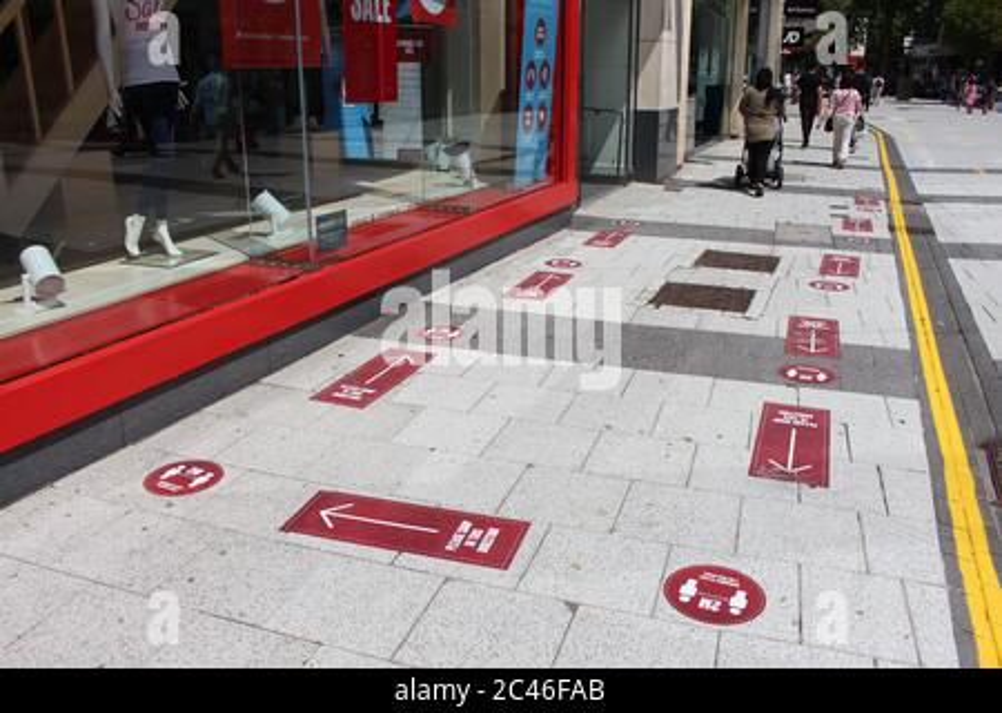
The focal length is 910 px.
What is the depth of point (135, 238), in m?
6.15
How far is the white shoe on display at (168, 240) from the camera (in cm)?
620.7
